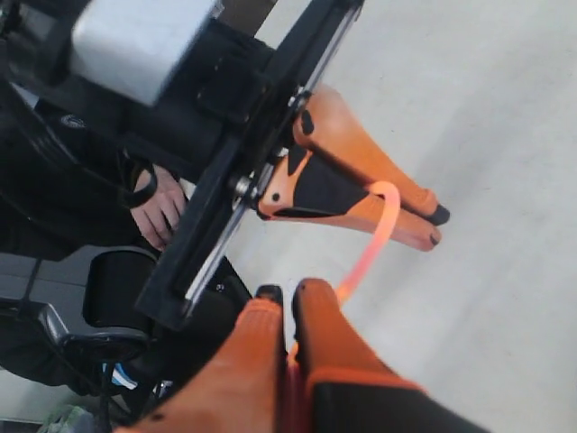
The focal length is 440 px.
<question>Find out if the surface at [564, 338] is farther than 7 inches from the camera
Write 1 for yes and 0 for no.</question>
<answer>1</answer>
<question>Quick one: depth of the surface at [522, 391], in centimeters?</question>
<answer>29.3</answer>
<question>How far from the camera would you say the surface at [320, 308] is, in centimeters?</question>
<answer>9.9</answer>
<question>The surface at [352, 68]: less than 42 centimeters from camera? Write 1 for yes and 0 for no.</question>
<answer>0</answer>
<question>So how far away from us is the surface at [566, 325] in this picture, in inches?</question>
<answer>11.5</answer>
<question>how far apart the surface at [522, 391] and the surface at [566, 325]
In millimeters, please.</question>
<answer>52</answer>
